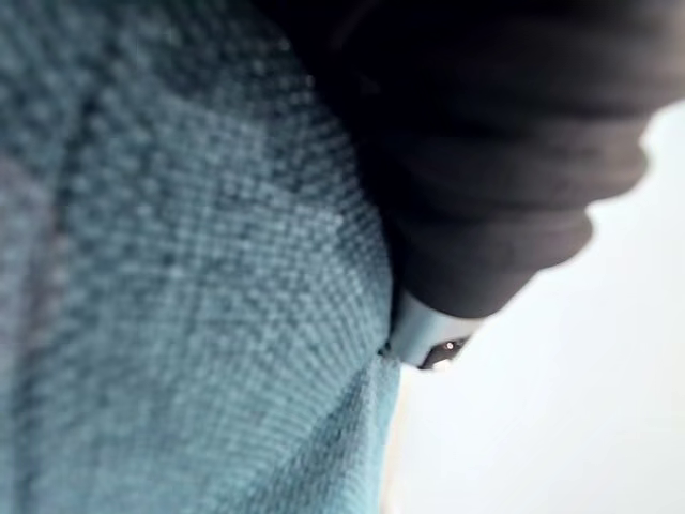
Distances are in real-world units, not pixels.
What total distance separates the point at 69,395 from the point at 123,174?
25mm

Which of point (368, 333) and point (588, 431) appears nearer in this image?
point (368, 333)

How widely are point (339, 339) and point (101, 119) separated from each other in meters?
0.047

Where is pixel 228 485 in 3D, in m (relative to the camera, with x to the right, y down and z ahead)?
(-0.019, 0.033, 0.049)

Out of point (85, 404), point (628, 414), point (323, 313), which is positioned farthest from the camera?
point (628, 414)

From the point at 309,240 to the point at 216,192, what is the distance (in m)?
0.016

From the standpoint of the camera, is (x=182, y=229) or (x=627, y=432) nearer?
(x=182, y=229)

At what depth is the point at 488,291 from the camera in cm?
6.4

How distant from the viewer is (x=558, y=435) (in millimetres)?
605

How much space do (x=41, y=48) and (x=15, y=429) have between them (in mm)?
37

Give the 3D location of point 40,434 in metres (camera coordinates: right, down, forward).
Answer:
(-0.031, 0.017, 0.032)

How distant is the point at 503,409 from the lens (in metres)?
0.673

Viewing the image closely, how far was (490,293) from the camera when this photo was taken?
0.064 m

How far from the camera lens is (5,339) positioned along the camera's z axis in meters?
0.030

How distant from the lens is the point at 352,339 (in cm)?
6.4

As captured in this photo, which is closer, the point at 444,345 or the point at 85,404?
the point at 85,404

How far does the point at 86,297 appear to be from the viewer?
0.035 metres

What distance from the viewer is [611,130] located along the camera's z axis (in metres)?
0.041

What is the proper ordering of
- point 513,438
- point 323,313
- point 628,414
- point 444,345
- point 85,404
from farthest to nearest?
point 513,438 → point 628,414 → point 444,345 → point 323,313 → point 85,404

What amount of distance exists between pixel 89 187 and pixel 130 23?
0.019 metres

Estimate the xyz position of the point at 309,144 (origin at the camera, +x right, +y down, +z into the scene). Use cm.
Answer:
(-0.7, -2.0, 5.3)

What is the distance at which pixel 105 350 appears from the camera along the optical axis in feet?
0.120

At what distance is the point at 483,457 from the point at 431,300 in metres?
0.770
